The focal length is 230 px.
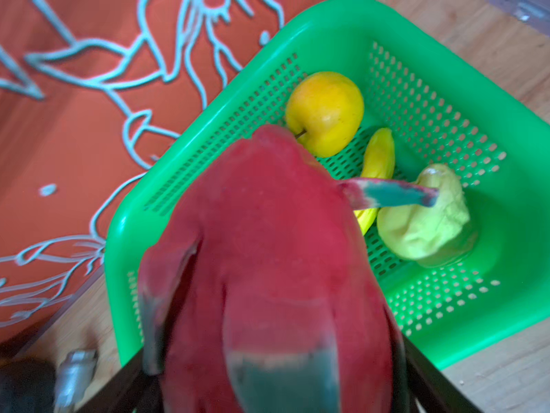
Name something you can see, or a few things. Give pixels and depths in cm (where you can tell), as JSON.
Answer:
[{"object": "pink-and-green dragon fruit", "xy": [270, 267]}, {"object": "green basket", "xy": [545, 250], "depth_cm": 12.3}]

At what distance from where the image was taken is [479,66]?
0.732ft

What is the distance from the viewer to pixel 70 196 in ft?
1.07

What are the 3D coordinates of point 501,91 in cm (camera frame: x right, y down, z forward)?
(13.5, -6.4, 13.3)

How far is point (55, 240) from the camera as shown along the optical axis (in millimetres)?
373

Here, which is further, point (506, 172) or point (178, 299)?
point (506, 172)

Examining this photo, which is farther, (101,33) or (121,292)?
(121,292)

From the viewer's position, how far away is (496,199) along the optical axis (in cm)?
15.4

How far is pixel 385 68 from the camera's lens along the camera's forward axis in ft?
0.64

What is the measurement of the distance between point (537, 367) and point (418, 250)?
0.13 metres

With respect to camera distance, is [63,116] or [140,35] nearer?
[140,35]

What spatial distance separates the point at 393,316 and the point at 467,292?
0.11 metres

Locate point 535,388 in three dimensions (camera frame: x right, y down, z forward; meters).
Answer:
(0.200, 0.131, 0.178)

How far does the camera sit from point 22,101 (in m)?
0.22

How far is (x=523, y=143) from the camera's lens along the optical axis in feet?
0.42

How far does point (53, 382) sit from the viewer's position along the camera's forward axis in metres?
0.44

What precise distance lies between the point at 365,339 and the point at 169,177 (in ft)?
0.87

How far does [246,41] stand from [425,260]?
296 mm
